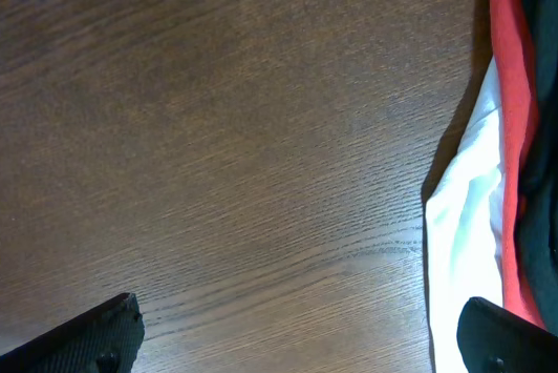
**What's the depth of the white garment near <466, 241> in this frame? I need it in metres. Use a full sentence.**
The camera is separated from the white garment near <466, 241> by 0.220m.

**left or right of the jaws: the white garment near <466, 241>
Use a full sentence.**
The white garment near <466, 241> is positioned to the gripper's right.

**In this image, is the red garment near <508, 126> less than 0.06m from the tips of the fingers? Yes or no?**
No.

